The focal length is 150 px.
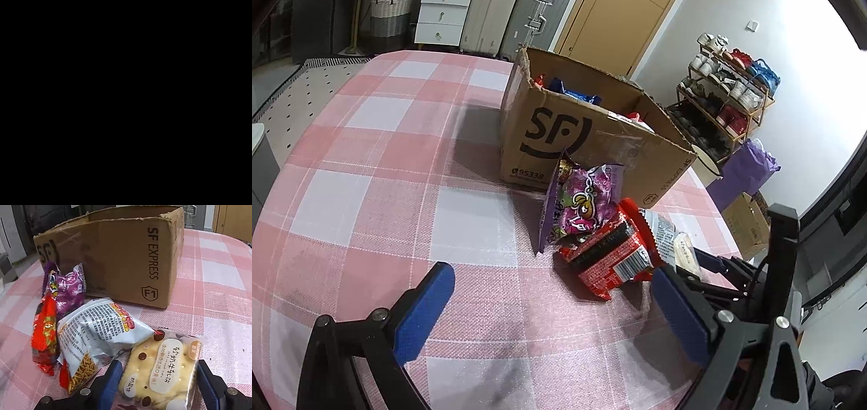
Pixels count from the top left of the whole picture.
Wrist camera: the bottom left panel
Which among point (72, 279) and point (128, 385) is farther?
point (72, 279)

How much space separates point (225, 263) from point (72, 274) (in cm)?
30.3

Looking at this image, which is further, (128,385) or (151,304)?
(151,304)

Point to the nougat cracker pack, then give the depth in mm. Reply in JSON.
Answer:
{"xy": [163, 374], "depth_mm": 102}

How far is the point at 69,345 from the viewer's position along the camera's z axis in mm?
117

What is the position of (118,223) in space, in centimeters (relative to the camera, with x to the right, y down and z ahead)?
(-1.1, -8.1, 12.4)

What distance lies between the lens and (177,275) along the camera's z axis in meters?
0.242

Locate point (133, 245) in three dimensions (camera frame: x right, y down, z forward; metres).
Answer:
(0.004, -0.062, 0.135)

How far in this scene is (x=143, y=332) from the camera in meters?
0.133

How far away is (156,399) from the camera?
3.44 inches

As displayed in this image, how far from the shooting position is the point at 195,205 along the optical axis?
4.620ft

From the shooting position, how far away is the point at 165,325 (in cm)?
17.0

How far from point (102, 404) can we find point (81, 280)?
0.516 feet

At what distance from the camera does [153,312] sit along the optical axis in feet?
0.617

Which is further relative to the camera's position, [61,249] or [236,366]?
[61,249]

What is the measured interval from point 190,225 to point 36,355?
6.969ft

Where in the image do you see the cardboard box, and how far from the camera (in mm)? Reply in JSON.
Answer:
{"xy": [115, 257], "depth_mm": 154}

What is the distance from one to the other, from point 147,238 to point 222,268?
217mm

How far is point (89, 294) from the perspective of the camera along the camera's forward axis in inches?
8.82
